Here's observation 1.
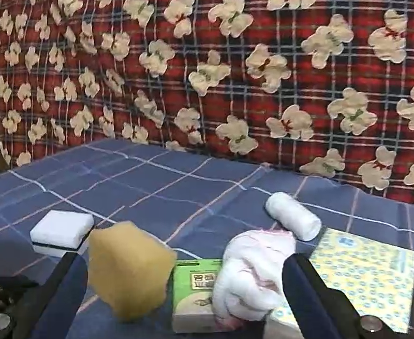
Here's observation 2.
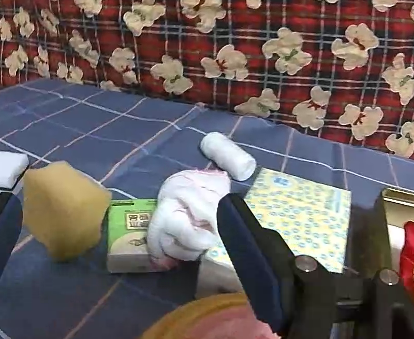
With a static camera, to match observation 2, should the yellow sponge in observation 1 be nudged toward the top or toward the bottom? toward the top
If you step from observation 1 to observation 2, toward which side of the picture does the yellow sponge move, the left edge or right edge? left edge
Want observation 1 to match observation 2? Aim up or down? down
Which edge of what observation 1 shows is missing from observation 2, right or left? left
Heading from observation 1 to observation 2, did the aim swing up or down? down
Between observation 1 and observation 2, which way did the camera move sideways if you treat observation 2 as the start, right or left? left
